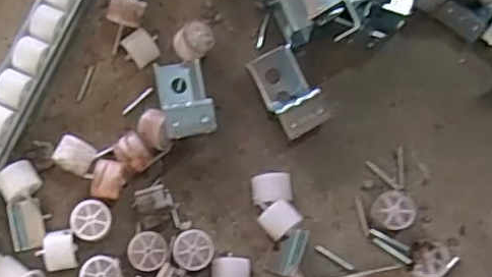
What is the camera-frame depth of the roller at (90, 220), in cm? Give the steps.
Opposite edges: (69, 219), (112, 219)
Real size across the view ≈ 3.9 cm
Size in pixels = 112 − 69 = 43 px
Focal length ≈ 600 px
Depth = focal length × real size ÷ size in pixels = 600 × 3.9 ÷ 43 = 54.4 cm
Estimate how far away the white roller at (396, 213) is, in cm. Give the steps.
Opposite edges: (369, 210), (417, 210)
Real size across the view ≈ 4.3 cm
Size in pixels = 417 − 369 = 48 px
Depth = focal length × real size ÷ size in pixels = 600 × 4.3 ÷ 48 = 53.8 cm
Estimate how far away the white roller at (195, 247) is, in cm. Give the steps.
Opposite edges: (171, 250), (214, 250)
Real size across the view ≈ 3.9 cm
Size in pixels = 214 − 171 = 43 px
Depth = focal length × real size ÷ size in pixels = 600 × 3.9 ÷ 43 = 54.4 cm
